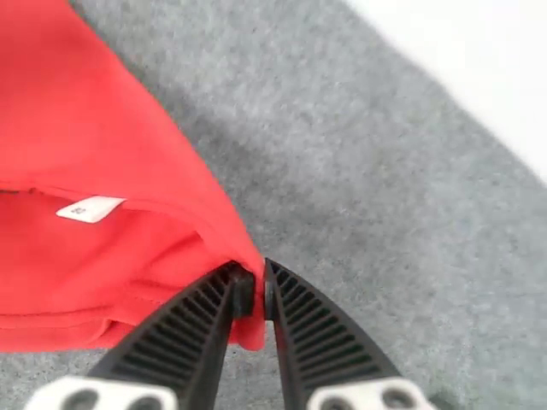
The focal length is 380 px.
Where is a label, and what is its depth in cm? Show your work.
Location: (90, 207)
Opposite edges: (87, 198), (95, 222)
Apparent span = √((95 - 87)² + (222 - 198)²) = 25 px
Real span ≈ 1.1 cm
Depth = focal length · real span / apparent span = 380 · 1.1 / 25 = 16.7 cm
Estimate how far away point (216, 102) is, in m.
0.257
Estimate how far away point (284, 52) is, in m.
0.276
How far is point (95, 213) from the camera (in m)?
0.173
